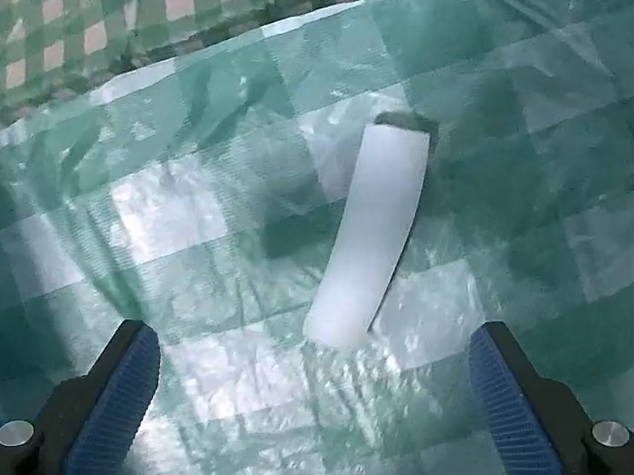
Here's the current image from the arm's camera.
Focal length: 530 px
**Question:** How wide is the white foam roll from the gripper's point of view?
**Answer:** ~2.2 cm.

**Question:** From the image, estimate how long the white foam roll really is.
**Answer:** ~7.6 cm.

